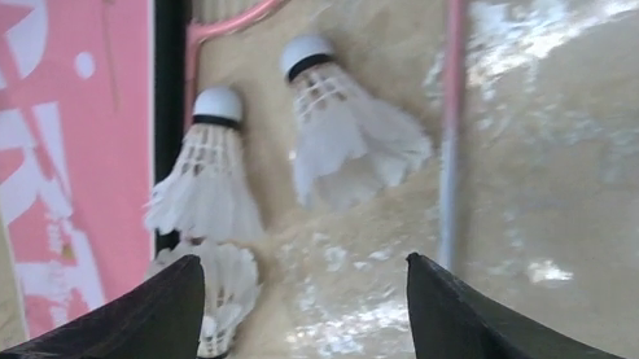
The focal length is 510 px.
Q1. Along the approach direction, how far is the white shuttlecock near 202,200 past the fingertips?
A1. about 8.5 centimetres

